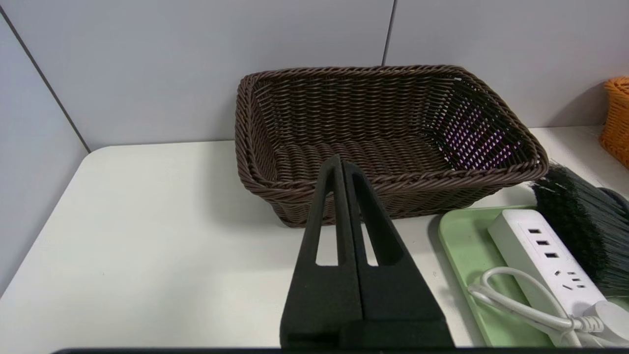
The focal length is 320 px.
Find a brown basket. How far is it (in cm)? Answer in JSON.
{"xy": [415, 122], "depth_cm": 45.2}
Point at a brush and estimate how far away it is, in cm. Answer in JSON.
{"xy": [584, 209], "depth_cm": 30.9}
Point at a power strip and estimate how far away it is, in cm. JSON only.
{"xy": [533, 251], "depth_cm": 30.0}
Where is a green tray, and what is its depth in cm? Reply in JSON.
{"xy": [470, 247], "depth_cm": 34.1}
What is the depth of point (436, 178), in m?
0.283
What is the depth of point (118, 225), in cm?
35.1
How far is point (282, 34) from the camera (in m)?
0.365
